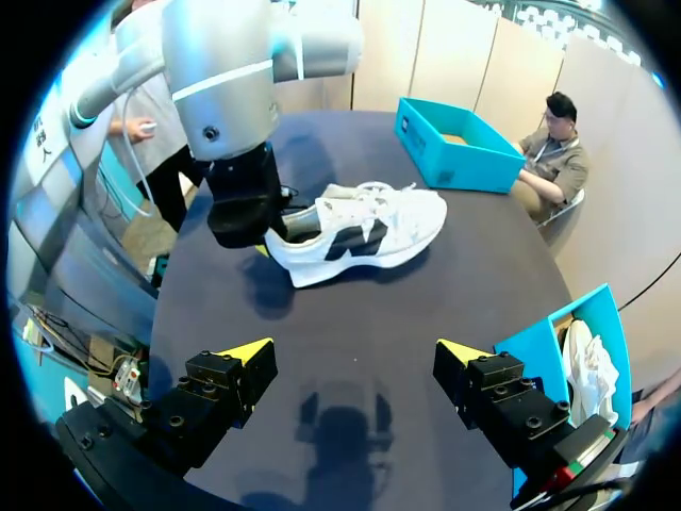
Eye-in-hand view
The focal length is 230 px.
What's the camera depth reading for the surface at (x=328, y=86)? Use a full sentence.
=> The picture puts the surface at (x=328, y=86) at a depth of 1523 millimetres.
What's the camera depth reading for the surface at (x=301, y=184)? Use a full sentence.
=> The picture puts the surface at (x=301, y=184) at a depth of 520 millimetres.
What's the camera depth reading for the surface at (x=494, y=274)? Use a full sentence.
=> The picture puts the surface at (x=494, y=274) at a depth of 409 millimetres.
